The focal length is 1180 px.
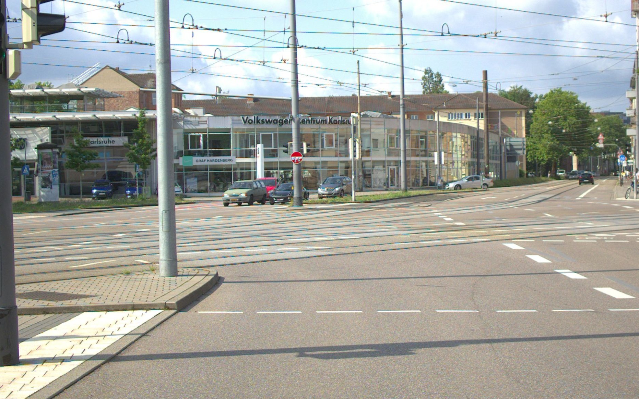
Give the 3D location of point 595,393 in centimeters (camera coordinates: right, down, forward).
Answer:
(200, 140, 852)

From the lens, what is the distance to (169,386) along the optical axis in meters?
8.77

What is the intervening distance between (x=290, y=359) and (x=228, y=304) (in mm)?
4365

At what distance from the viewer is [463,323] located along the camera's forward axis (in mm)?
12822

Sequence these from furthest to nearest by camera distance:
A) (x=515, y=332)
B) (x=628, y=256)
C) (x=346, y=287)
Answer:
(x=628, y=256), (x=346, y=287), (x=515, y=332)

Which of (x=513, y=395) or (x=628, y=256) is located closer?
(x=513, y=395)

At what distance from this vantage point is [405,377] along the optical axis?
926 centimetres

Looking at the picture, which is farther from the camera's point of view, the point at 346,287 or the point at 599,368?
the point at 346,287

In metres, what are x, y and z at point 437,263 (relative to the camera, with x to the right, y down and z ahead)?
(2.14, 1.15, 21.20)

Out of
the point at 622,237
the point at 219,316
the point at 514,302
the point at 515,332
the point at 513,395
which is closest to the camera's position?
the point at 513,395

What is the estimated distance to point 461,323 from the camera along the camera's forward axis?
12714mm

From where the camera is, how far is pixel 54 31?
9307 mm

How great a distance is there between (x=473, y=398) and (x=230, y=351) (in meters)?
2.96

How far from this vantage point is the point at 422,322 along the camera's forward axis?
1278 centimetres

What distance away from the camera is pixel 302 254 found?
22.9m

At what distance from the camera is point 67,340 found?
36.8ft

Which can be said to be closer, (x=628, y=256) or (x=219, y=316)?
(x=219, y=316)

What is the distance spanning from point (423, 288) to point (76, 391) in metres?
8.74

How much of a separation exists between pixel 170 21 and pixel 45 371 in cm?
838

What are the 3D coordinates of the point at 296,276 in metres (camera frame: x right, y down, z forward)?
(-0.37, 1.21, 18.51)

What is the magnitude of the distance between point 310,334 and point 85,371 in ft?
9.68

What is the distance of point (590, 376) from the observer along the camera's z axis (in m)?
9.30

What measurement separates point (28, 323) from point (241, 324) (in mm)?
2273
